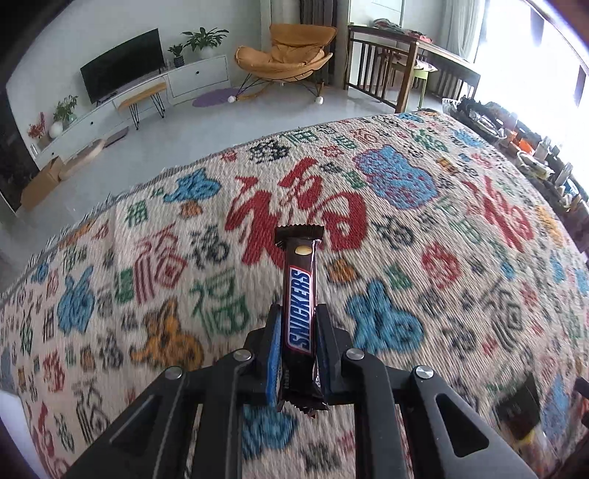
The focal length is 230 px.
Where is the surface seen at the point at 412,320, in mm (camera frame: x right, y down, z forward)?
(76, 44, 133)

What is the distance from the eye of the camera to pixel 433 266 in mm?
154

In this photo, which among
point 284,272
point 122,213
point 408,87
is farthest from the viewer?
point 408,87

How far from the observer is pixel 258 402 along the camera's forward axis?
63mm

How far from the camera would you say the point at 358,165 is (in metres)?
0.215

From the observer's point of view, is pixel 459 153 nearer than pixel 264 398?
No

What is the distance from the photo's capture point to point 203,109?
1.459 metres

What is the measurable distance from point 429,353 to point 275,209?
157mm

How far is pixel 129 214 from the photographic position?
186 millimetres

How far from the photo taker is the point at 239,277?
0.150 metres

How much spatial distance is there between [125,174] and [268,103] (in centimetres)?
112.5

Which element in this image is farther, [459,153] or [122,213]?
[459,153]

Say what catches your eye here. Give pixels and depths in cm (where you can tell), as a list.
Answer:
- dark packet [519, 413]
- orange chair [287, 52]
- patterned tablecloth [423, 228]: 17.3 cm

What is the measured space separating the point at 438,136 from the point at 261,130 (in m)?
1.149

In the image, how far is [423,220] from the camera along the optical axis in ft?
0.583

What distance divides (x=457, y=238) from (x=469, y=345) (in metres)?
0.096

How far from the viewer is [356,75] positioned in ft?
4.852

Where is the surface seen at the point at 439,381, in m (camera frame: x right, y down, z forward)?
(0.049, 0.044, 0.057)
